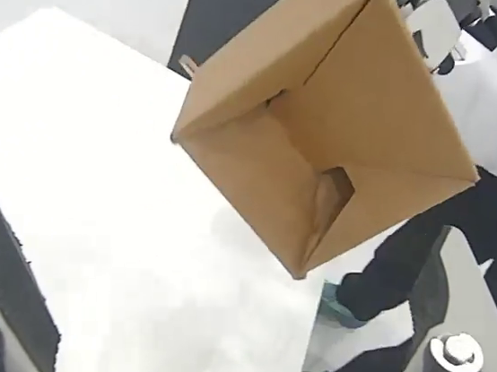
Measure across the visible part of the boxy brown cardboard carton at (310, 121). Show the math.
Physical span ≈ 7.9 cm
Edges: (209, 177), (422, 61)
Span in pixels = √((422 − 209)² + (177 − 61)²) = 243 px
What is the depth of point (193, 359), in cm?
46.8
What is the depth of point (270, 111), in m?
0.172
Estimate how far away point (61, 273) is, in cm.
46.8
